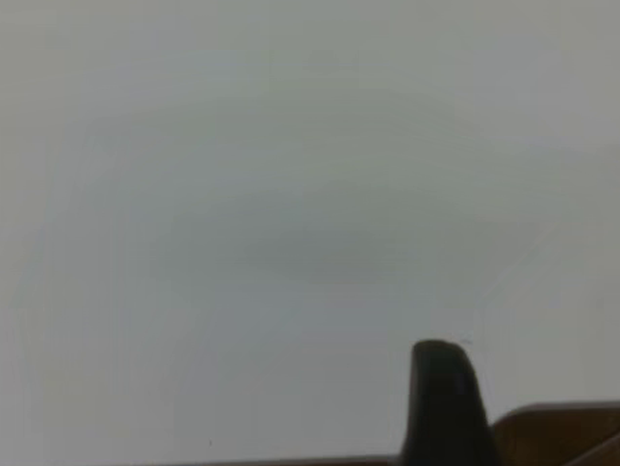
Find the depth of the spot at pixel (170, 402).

The camera is 44.0 cm from the spot at pixel (170, 402).

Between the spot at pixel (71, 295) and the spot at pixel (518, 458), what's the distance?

About 79.6 cm apart.

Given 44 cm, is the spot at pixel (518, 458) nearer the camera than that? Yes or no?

no

